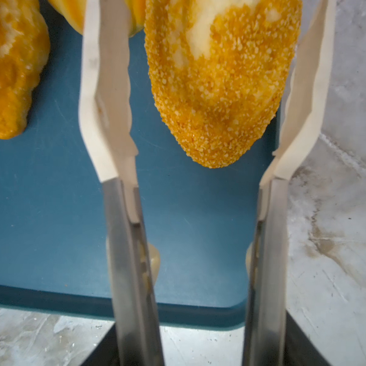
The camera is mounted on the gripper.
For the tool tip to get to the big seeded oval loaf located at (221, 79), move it 1.1cm to the right, 8.4cm up and 6.2cm forward.
